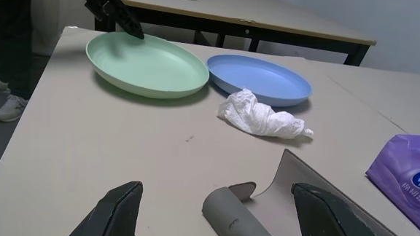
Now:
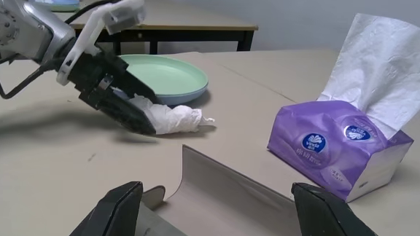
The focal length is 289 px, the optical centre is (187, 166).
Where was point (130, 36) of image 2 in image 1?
[236, 30]
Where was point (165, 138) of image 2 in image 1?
[262, 139]
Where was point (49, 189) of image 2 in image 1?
[149, 158]
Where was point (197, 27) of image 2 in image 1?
[307, 32]
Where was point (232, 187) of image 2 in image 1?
hidden
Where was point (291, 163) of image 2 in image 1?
[390, 196]
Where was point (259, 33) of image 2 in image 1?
[374, 49]
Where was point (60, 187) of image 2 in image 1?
[159, 159]
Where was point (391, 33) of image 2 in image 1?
out of view
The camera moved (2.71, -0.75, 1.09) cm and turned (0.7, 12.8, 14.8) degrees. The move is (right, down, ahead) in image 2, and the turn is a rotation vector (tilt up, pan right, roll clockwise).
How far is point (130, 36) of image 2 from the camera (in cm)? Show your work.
Match in image 1: (236, 30)
Lens distortion: small
Without the rotation = (236, 30) rotated by (-0.7, -12.8, -14.8) degrees = (136, 35)
Disparity in x = 136 - 130 = 6 px, too small to triangulate
Depth ≈ 109.1 cm
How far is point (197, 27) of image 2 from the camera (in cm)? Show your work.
Match in image 1: (307, 32)
Lens distortion: small
Without the rotation = (307, 32) rotated by (-0.7, -12.8, -14.8) degrees = (202, 26)
Disparity in x = 202 - 197 = 5 px, too small to triangulate
Depth ≈ 119.3 cm
